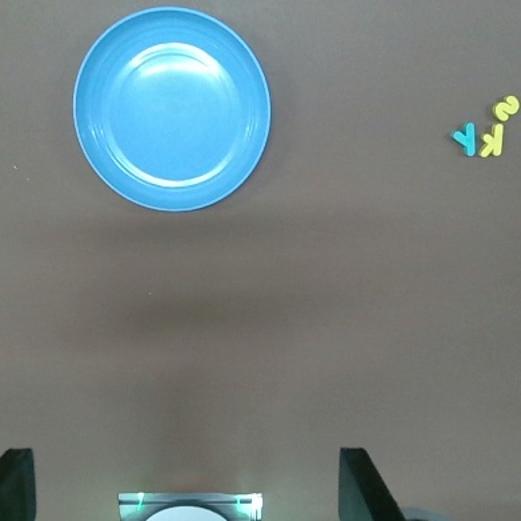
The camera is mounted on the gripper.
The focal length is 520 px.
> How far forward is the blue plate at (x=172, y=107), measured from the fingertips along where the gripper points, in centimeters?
38.4 cm
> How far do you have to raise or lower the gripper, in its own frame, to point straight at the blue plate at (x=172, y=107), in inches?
7.5 in up
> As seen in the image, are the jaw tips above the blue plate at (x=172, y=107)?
no
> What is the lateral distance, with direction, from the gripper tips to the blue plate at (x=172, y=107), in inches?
1.6 in to the left
